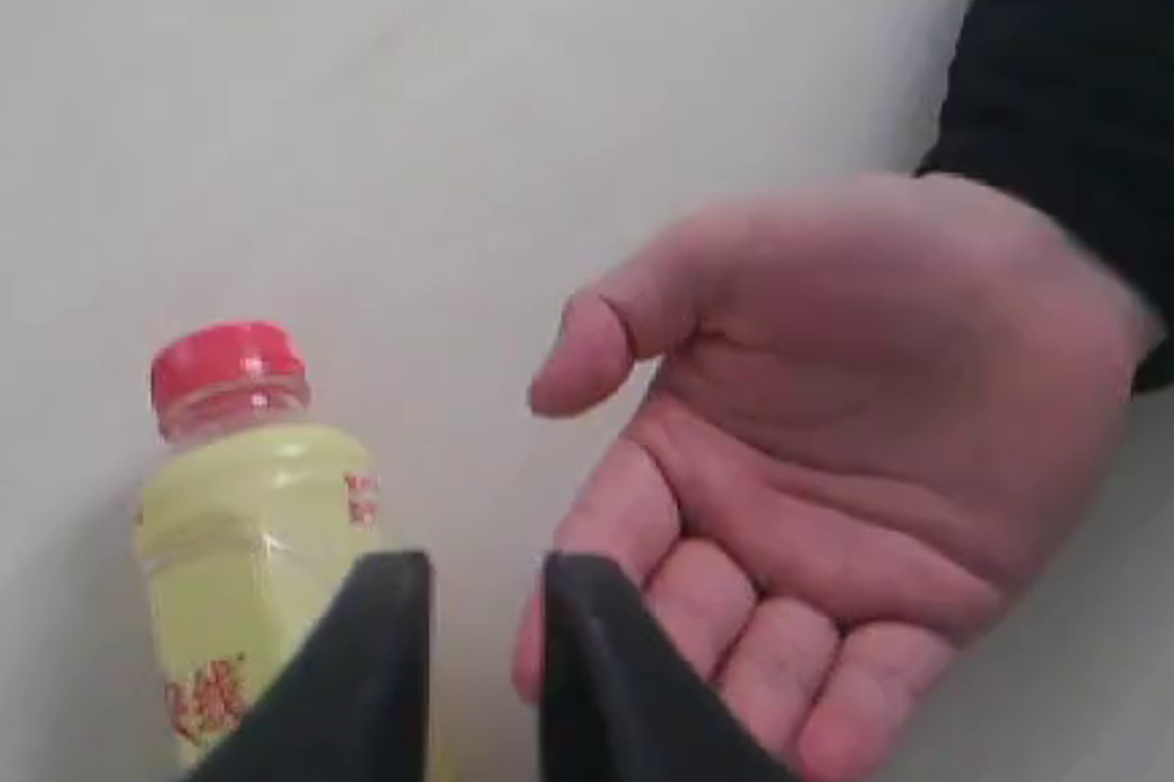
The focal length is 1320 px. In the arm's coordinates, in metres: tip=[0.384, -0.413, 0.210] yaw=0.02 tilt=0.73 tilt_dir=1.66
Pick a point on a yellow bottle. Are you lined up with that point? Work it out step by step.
Yellow bottle: pixel (257, 519)
Where the gripper would land if it went straight down: (545, 761)
Offset right in the picture ≈ -0.065 m
Offset up in the picture ≈ 0.051 m
Picture right, in the arm's axes = (cos(yaw), sin(yaw)) = (cos(0.02), sin(0.02)) = (1.000, 0.020)
Picture up, in the arm's axes = (-sin(yaw), cos(yaw)) = (-0.020, 1.000)
Move = offset right · picture right + offset up · picture up = -0.065 · (1.000, 0.020) + 0.051 · (-0.020, 1.000) = (-0.066, 0.050) m
Target = tip + move = (0.384, -0.413) + (-0.066, 0.050) = (0.318, -0.363) m
Distance to move = √((-0.066)² + 0.050²) = 0.083 m
Lined up (within 0.02 m)? 0.083 ≥ 0.02, so no
